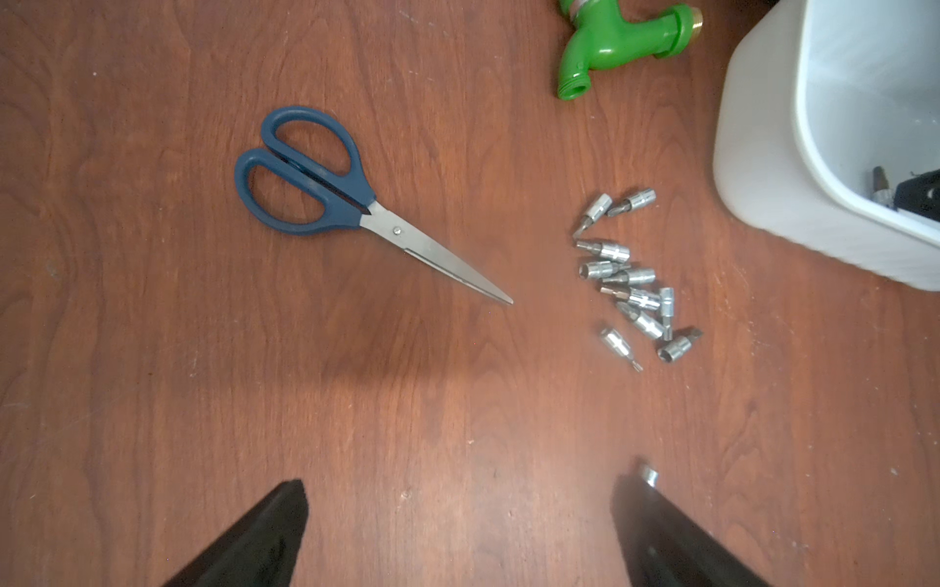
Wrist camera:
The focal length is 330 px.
When the white storage box located at (830, 101) and the green tap fitting located at (608, 41) are compared by distance to the fingertips, the closer is the green tap fitting.
